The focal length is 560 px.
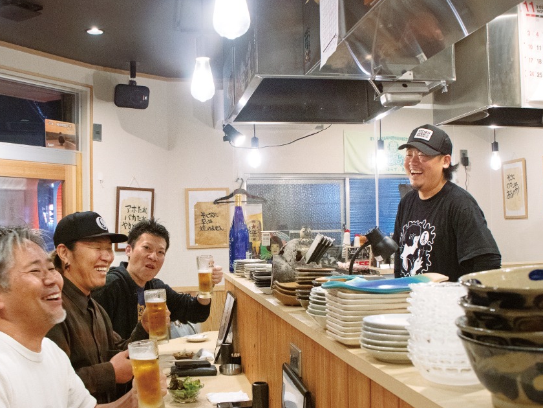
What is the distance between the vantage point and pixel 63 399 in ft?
6.83

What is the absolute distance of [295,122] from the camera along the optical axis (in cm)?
330

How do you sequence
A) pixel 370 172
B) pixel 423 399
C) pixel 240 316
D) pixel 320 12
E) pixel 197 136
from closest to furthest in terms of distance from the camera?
pixel 423 399 → pixel 320 12 → pixel 240 316 → pixel 197 136 → pixel 370 172

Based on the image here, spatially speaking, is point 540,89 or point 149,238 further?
point 149,238

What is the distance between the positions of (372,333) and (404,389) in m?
0.20

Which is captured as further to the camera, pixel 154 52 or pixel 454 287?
pixel 154 52

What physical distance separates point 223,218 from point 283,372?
15.7ft

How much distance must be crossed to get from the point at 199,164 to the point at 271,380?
4533 millimetres

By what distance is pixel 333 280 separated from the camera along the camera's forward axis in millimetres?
1692

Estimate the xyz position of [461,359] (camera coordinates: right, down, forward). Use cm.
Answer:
(36, 29, 104)

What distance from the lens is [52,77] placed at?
18.5ft

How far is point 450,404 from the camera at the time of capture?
96cm

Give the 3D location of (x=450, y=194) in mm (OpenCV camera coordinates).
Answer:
(930, -48, 2899)

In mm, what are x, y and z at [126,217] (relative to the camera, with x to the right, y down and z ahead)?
(-1616, 149, 6225)

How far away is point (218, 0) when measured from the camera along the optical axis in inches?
84.3

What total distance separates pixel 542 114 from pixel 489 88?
0.60 meters

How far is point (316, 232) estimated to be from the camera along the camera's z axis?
25.5 ft

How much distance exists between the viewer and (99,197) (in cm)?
603

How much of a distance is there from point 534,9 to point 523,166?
525 centimetres

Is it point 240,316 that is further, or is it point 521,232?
point 521,232

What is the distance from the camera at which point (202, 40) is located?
4978 mm

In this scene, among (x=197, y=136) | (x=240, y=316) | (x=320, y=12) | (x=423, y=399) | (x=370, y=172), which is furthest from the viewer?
(x=370, y=172)

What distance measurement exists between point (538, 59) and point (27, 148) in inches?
178
